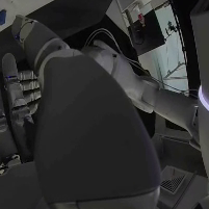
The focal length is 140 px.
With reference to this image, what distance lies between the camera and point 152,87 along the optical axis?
1.937 feet

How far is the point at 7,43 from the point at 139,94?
19.94 inches

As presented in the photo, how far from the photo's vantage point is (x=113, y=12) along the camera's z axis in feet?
4.811

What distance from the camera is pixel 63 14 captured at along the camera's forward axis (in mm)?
361

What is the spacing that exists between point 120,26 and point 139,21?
274 millimetres

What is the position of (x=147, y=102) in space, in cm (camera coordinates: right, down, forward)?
(17.8, -0.3, 59.6)

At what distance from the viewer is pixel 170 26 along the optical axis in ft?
9.659

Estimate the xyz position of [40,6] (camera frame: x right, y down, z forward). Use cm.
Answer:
(-12.8, -17.0, 24.7)

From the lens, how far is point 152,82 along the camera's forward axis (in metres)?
0.595

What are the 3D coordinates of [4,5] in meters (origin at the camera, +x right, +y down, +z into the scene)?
(-0.156, -0.132, 0.163)

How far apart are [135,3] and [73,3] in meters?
1.376

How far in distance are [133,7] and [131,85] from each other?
1.301m

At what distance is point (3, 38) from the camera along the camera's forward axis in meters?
0.275

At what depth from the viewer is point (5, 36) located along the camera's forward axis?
279mm

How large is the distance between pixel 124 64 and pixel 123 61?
0.034 ft

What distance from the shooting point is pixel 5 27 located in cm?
23.4

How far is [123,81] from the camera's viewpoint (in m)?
0.521
